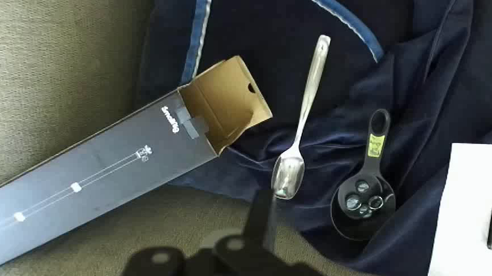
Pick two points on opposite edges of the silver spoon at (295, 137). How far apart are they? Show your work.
Actual size ≈ 20.6 cm
Endpoints: (282, 198), (319, 35)
Size in the image = √((319 - 282)² + (198 - 35)²) = 167 px
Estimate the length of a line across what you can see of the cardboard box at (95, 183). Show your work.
Actual size ≈ 8.6 cm
Endpoints: (74, 145), (110, 209)
Size in the image = √((110 - 74)² + (209 - 145)²) = 73 px
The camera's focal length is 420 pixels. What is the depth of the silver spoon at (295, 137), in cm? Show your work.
Distance from the camera = focal length · actual size / size in the image = 420 · 20.6 / 167 = 51.8 cm
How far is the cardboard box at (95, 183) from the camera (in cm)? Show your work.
Distance from the camera = focal length · actual size / size in the image = 420 · 8.6 / 73 = 49.5 cm
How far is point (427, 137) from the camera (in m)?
0.497
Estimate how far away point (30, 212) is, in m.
0.503
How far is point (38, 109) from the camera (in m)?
0.550
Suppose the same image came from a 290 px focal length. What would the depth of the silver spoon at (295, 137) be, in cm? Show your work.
Distance from the camera = focal length · actual size / size in the image = 290 · 20.6 / 167 = 35.8 cm
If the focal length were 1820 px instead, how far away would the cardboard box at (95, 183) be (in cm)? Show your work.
Distance from the camera = focal length · actual size / size in the image = 1820 · 8.6 / 73 = 214.4 cm
